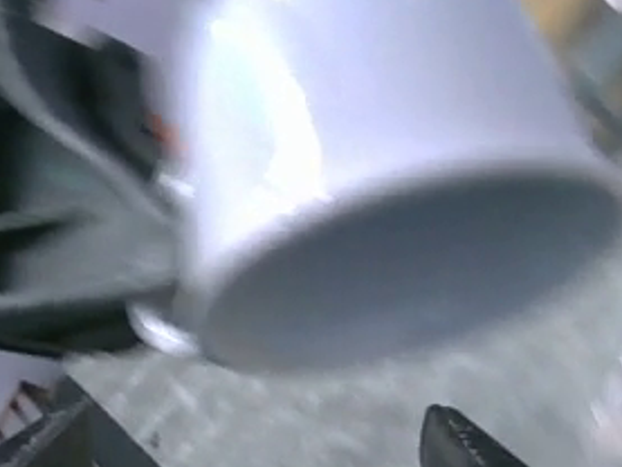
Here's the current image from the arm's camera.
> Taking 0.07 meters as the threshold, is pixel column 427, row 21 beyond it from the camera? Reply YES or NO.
YES
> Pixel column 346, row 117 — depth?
around 0.141 meters
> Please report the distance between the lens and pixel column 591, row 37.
around 0.454 meters
